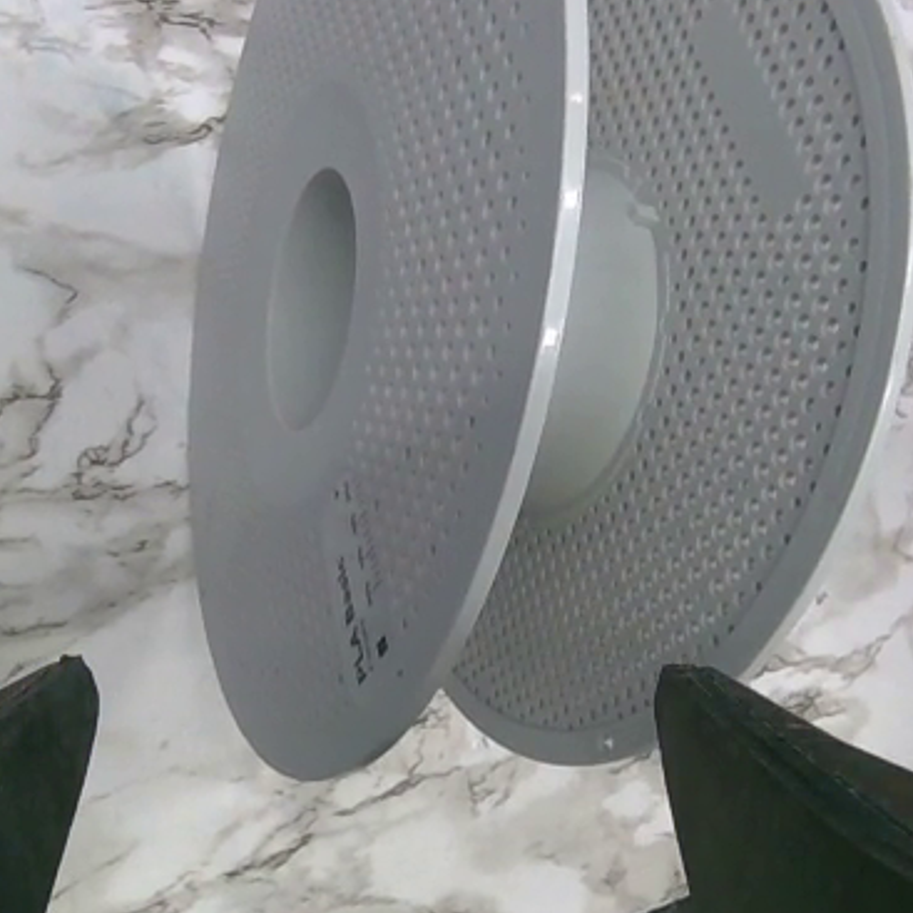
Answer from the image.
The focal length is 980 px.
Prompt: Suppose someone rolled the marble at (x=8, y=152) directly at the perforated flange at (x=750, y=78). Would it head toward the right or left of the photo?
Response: right

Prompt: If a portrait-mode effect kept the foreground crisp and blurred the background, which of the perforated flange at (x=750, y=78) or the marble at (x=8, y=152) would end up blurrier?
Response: the marble

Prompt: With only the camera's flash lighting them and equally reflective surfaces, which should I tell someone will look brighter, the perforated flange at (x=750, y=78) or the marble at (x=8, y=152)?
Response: the perforated flange

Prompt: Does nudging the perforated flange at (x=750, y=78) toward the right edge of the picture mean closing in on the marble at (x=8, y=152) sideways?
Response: no

